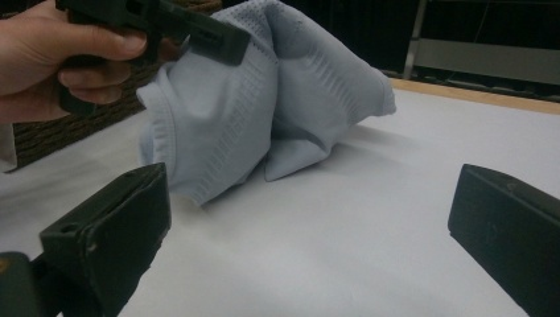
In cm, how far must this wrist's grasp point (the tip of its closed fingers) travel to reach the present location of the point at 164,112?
12.3

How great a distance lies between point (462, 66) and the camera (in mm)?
1499

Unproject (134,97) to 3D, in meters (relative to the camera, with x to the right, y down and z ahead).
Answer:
(-0.204, -0.088, 0.402)

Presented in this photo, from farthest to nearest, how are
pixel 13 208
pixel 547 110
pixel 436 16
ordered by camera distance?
pixel 436 16
pixel 547 110
pixel 13 208

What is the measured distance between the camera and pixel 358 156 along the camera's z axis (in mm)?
311

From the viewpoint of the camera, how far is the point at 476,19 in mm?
1520

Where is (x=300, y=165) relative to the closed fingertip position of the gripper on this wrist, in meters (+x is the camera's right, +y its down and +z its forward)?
(0.013, -0.002, 0.174)

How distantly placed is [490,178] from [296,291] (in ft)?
0.502

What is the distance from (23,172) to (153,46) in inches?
9.10

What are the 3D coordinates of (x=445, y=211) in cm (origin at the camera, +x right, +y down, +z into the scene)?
(14.2, 4.5, 24.3)

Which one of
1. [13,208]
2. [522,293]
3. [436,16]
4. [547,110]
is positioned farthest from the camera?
[436,16]

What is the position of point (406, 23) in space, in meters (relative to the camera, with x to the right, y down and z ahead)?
(0.766, -0.820, 1.713)

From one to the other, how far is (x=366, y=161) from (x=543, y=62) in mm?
1562

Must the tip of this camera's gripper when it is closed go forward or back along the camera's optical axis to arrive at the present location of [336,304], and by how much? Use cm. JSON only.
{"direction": "forward", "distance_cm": 7.4}

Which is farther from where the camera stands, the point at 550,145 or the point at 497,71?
the point at 497,71

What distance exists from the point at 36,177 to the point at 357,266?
33.6cm

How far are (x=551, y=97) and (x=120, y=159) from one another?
2.225 meters

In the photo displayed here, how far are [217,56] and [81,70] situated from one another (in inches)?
3.88

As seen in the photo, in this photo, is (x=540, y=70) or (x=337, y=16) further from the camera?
(x=337, y=16)

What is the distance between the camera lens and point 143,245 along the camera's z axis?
7.5cm

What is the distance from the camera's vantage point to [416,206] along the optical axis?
24.9 centimetres

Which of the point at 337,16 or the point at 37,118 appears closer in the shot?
the point at 37,118

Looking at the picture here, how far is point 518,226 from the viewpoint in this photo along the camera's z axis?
66 millimetres

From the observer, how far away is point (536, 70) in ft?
4.372

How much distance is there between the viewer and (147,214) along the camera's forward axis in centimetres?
7.6

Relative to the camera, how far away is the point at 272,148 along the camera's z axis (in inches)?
11.72

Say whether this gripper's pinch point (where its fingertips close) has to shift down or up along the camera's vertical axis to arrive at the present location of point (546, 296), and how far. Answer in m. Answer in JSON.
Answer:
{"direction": "down", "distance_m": 0.021}
